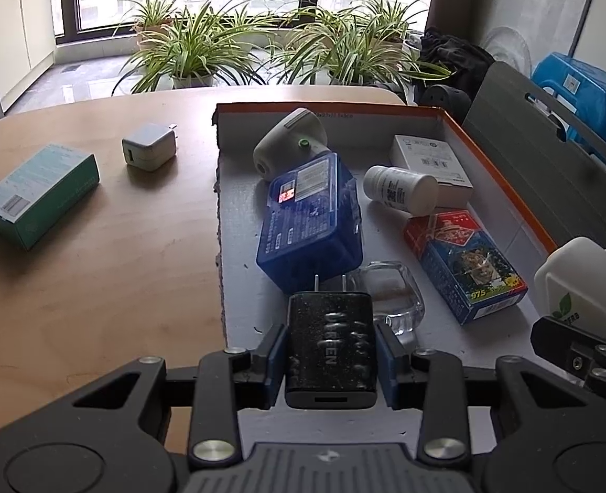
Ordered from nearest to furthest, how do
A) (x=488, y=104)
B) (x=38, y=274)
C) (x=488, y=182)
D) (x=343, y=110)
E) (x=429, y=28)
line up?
(x=38, y=274), (x=488, y=182), (x=343, y=110), (x=488, y=104), (x=429, y=28)

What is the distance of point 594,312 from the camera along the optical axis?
12.7cm

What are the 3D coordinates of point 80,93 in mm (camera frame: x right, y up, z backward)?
(-911, 612, -1316)

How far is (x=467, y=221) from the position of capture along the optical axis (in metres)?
0.290

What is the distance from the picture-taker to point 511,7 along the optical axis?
3.931 feet

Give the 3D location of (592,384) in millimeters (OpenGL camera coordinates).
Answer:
(89, -44, -92)

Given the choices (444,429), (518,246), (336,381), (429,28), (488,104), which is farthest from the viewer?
(429,28)

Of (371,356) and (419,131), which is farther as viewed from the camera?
(419,131)

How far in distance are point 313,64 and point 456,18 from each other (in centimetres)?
84.8

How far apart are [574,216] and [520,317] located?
1.660ft

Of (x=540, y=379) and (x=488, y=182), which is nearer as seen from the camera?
(x=540, y=379)

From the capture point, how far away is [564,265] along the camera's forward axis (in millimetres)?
143

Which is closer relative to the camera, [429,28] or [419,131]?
[419,131]

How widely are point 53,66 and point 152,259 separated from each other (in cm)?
192.4

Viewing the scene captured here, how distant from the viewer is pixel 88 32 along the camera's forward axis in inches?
59.94

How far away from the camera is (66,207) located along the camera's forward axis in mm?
291

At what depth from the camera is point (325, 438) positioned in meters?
0.188

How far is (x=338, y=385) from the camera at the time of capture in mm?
129

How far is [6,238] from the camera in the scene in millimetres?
262

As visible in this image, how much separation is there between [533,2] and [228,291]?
154.8 centimetres

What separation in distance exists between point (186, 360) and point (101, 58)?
1.919m

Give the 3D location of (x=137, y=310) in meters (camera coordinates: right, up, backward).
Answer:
(-0.108, -0.041, -0.236)

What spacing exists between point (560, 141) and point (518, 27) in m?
0.926
